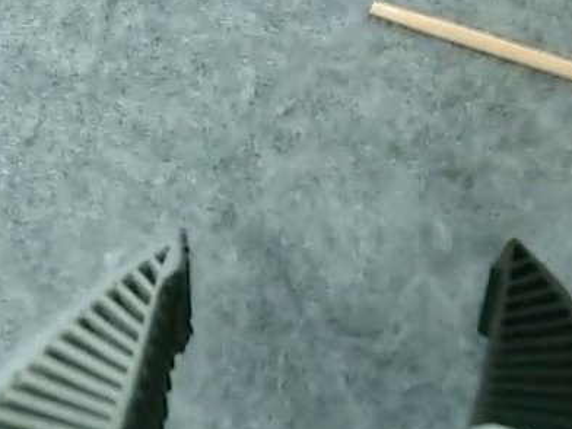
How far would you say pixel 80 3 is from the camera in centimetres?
19.9

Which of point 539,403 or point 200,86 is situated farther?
point 200,86

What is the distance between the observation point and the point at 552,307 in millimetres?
108

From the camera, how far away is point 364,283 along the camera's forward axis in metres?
0.185

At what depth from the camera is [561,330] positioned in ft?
0.338

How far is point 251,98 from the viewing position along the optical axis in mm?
197

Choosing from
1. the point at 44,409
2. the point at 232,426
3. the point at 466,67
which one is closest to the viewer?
the point at 44,409

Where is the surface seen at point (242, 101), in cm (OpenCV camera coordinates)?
(-1.3, -3.4, 19.6)

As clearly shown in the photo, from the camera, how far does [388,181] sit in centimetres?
19.5

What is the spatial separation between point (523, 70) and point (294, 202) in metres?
0.089

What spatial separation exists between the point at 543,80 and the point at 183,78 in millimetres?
115

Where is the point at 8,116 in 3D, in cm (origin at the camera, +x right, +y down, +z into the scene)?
(-7.9, -2.8, 18.5)

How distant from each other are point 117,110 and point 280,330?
0.079 m

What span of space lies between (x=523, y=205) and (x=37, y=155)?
0.142 meters

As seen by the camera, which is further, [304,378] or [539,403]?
[304,378]

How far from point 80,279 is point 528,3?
6.64 inches

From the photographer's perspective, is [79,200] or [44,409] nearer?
[44,409]

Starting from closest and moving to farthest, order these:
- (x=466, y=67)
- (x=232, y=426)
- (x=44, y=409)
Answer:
(x=44, y=409) < (x=232, y=426) < (x=466, y=67)

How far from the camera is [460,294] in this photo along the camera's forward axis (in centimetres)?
18.8

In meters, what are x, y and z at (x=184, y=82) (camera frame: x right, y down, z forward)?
(-0.031, -0.040, 0.195)

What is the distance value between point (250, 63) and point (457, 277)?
0.088 meters

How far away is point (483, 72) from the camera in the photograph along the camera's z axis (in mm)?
211

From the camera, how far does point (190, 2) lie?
0.668 feet
